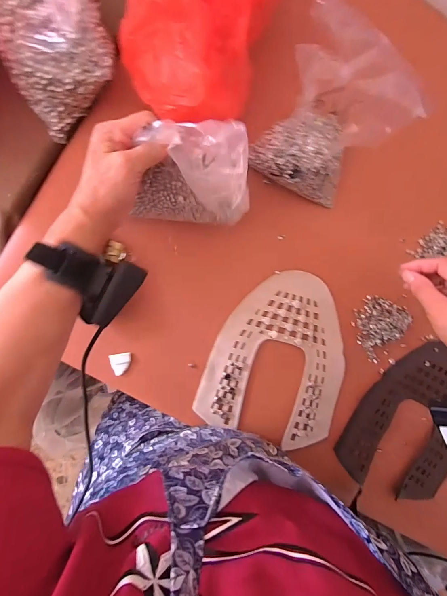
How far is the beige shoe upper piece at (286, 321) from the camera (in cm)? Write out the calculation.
Edges: (292, 270), (236, 428)
Actual span ≈ 24.0 cm
Span in the image = √((292 − 236)² + (428 − 270)²) = 168 px
Focal length ≈ 300 px
Distance from the camera = focal length × actual span ÷ span in the image = 300 × 24.0 ÷ 168 = 42.9 cm
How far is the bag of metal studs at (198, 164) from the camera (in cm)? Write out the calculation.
Edges: (133, 208), (249, 208)
Actual span ≈ 11.9 cm
Span in the image = 249 − 133 = 116 px
Distance from the camera = focal length × actual span ÷ span in the image = 300 × 11.9 ÷ 116 = 30.8 cm
